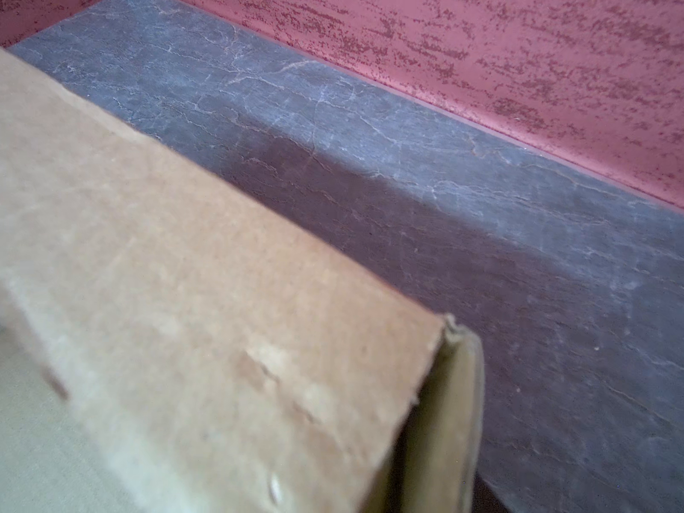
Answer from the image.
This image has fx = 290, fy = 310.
The front-to-back separation from the spot at pixel (629, 143) back to the spot at pixel (298, 68) is 0.104 m.
